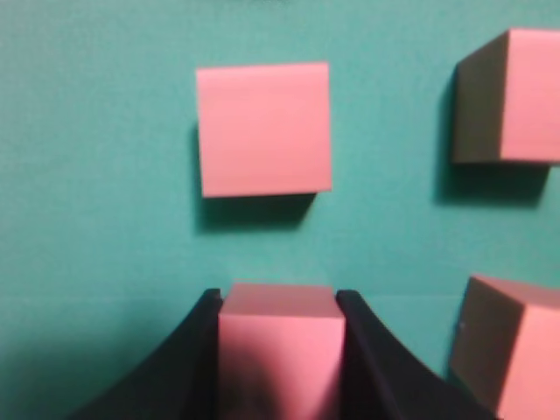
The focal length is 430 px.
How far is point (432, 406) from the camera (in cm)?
6.8
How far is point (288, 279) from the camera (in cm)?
13.1
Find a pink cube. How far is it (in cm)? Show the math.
Location: (263, 114)
Endpoints: (199, 132), (329, 127)
Span in pixels = sqrt((329 - 199)^2 + (132 - 127)^2) = 130 px
Physical span ≈ 3.0 cm
Distance = focal length * physical span / span in pixels = 430 * 3.0 / 130 = 9.9 cm
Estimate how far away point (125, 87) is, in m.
0.128
